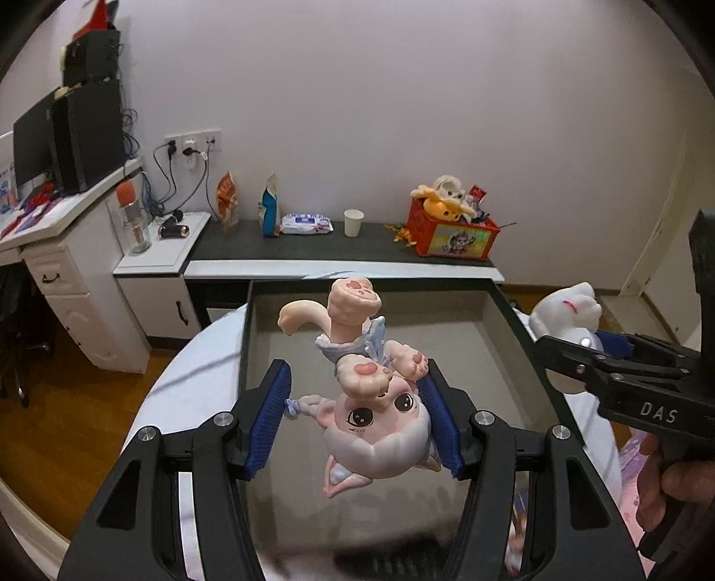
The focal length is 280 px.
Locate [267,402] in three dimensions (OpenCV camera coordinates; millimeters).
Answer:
(-29, 37, 87)

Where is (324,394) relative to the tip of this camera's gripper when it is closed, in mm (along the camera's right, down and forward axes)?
(-24, 58, 110)

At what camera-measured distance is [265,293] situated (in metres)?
0.269

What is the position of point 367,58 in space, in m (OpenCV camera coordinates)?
(0.057, -0.818, 0.700)

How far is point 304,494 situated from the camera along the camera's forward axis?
170 millimetres

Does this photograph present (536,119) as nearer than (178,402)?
No

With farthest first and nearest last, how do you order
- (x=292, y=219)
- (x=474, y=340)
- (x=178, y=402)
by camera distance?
(x=292, y=219), (x=474, y=340), (x=178, y=402)

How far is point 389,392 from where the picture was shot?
9.1 cm

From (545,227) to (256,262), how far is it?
4.951 feet

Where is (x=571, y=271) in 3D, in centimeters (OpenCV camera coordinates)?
(161.9, -16.1, 154.1)

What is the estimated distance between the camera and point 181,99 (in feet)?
2.248

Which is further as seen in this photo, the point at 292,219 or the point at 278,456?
the point at 292,219

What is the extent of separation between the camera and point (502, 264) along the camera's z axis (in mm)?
1422

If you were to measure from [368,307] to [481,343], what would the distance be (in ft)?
0.850

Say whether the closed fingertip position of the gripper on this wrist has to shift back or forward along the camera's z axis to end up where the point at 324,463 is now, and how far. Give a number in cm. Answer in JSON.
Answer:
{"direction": "forward", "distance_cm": 6.2}

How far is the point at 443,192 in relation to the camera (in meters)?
0.867

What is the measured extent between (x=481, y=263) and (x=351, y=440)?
1109mm

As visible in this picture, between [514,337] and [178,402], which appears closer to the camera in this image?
[178,402]

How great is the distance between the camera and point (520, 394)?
241mm

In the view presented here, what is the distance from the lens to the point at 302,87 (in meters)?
0.756

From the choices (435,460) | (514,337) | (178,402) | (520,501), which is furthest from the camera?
(514,337)

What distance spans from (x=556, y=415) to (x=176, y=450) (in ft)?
0.935

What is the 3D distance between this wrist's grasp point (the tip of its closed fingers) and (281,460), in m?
0.129

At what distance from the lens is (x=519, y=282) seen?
1.539 metres

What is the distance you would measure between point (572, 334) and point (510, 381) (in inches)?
6.16

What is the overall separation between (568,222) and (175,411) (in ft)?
6.208

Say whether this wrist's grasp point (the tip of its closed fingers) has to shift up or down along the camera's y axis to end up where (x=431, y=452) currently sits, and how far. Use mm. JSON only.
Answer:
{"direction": "down", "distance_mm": 25}
